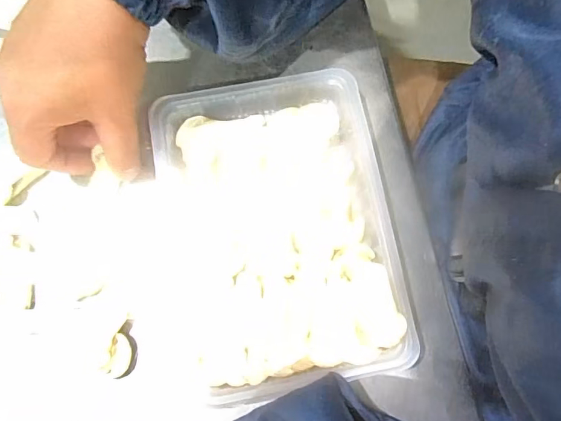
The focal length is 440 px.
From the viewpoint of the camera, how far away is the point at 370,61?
344mm

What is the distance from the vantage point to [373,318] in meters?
0.270

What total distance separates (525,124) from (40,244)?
1.000ft

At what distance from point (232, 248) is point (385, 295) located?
10.6 centimetres

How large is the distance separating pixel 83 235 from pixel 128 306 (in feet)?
0.203

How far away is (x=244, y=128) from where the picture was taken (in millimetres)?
320

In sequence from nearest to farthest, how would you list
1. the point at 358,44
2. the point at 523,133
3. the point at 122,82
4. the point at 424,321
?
the point at 523,133 < the point at 122,82 < the point at 424,321 < the point at 358,44

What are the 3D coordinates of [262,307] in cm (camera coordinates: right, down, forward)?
(-1.2, 6.1, 27.7)

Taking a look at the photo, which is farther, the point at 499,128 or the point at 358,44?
the point at 358,44

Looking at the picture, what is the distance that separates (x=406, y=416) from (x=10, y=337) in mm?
269

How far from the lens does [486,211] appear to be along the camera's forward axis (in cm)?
20.4

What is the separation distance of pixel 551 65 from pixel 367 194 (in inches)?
5.88

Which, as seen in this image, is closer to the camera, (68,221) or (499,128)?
(499,128)

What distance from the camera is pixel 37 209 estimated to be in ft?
1.051

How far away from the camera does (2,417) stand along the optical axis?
0.952 ft

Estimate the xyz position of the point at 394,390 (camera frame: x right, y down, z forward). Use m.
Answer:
(0.075, 0.119, 0.283)

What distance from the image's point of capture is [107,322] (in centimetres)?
29.6

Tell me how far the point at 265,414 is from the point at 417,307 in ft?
0.431

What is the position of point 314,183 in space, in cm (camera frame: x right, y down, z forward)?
(2.4, -1.9, 31.1)

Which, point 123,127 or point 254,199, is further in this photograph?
point 254,199

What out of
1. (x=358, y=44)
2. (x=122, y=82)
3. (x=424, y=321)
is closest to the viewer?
(x=122, y=82)

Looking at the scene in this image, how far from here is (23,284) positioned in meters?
0.304

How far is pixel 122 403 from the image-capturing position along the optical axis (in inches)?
11.40
